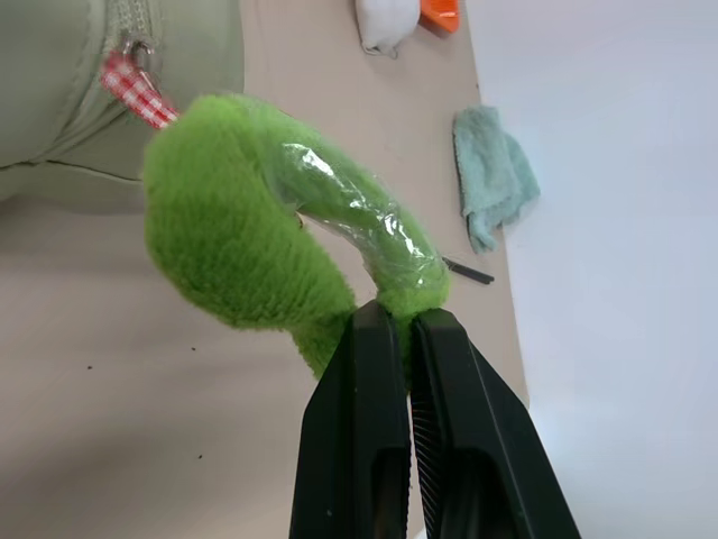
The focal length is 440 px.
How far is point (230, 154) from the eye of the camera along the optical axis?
0.073 meters

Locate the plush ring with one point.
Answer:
(281, 253)

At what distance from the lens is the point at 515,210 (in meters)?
0.606

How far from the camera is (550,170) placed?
22.66 inches

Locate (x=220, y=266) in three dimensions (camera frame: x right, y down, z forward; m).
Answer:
(-0.023, -0.001, 0.075)

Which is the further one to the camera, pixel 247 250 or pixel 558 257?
pixel 558 257

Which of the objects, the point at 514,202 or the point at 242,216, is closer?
the point at 242,216

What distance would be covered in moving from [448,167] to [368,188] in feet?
1.560

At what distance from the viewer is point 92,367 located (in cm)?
20.7

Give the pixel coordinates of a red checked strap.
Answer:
(135, 90)

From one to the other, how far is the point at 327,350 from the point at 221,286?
29 mm

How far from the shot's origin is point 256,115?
79mm

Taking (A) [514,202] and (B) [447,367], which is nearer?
(B) [447,367]

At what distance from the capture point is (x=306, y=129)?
0.087m

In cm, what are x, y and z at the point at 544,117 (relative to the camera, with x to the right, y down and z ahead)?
(24.8, -19.8, 57.0)

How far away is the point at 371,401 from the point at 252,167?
0.142 ft

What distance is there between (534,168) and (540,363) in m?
0.275

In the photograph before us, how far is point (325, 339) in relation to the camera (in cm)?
9.4

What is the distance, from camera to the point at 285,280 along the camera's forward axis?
0.084m
